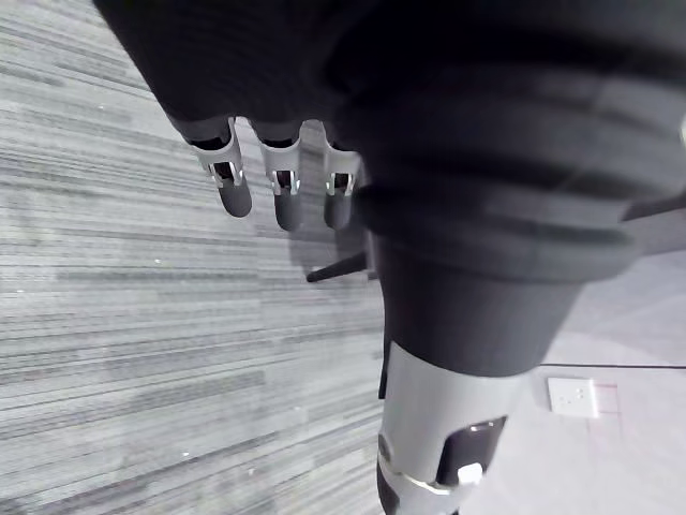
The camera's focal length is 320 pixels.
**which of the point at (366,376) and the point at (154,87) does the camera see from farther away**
the point at (366,376)

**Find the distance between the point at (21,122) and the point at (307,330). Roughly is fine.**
593 mm

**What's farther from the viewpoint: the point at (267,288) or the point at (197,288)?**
the point at (267,288)

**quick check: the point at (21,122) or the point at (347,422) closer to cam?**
the point at (21,122)

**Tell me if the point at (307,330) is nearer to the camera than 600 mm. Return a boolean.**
false

